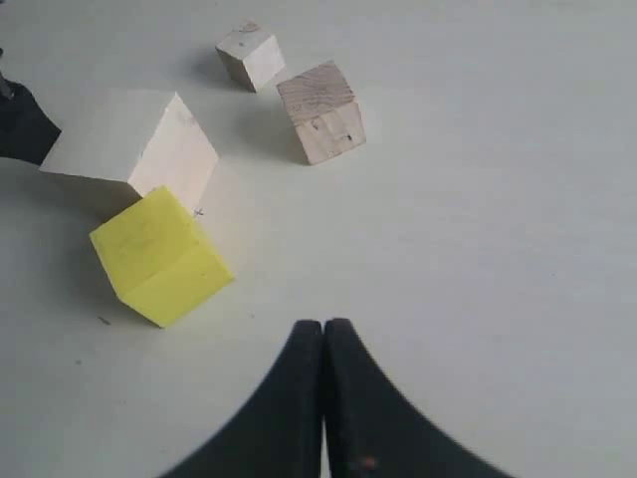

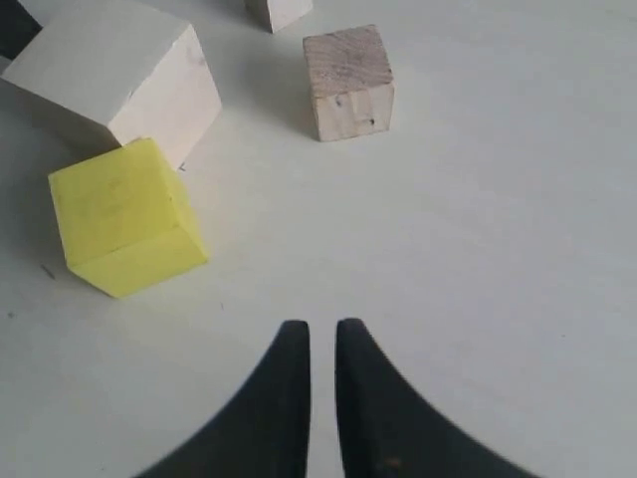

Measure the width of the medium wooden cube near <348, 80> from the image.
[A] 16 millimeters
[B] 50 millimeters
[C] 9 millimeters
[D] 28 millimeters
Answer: B
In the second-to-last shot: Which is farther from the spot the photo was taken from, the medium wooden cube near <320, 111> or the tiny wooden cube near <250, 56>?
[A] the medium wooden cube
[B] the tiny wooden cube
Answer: B
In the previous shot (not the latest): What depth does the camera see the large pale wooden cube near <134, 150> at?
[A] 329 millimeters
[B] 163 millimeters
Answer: A
